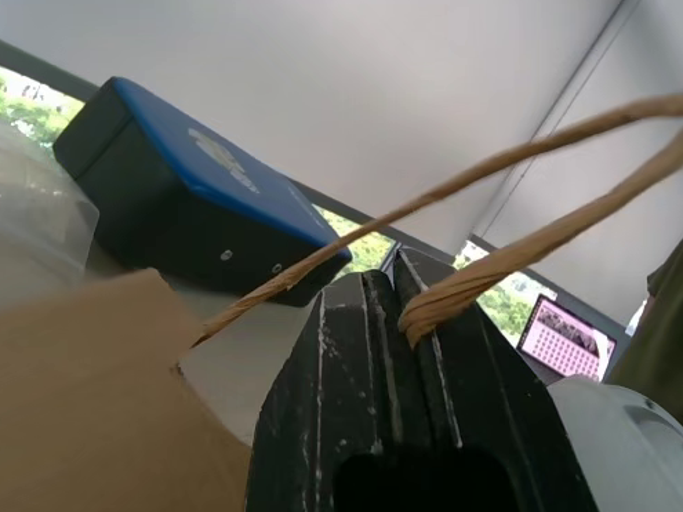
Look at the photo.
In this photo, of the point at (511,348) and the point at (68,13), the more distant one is the point at (68,13).
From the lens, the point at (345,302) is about 3 in away.
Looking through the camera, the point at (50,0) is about 25 in away.
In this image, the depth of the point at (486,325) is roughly 3 in.
